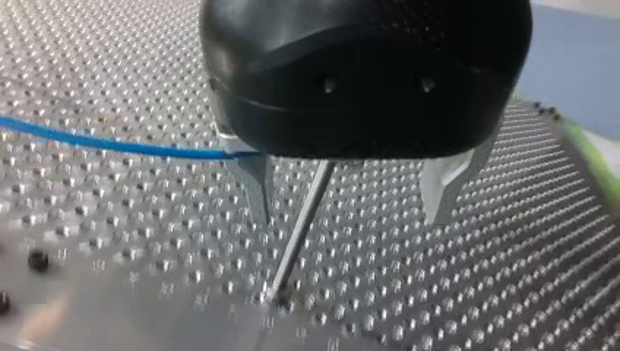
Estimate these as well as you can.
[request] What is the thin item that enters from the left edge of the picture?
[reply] It is a blue cable or tube.
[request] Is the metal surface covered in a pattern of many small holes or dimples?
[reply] Yes, it is.
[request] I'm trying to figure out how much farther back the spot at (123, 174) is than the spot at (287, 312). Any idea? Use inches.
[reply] 1.8 in
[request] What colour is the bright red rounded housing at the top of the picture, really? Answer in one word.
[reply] Black
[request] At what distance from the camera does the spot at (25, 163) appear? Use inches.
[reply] 11.6 in
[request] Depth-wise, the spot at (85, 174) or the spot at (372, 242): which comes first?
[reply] The spot at (85, 174)
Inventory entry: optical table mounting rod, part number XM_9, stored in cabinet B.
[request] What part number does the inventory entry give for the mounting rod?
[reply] The part number given for the mounting rod is XM_9.
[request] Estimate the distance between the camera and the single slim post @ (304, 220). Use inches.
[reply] 9.5 in
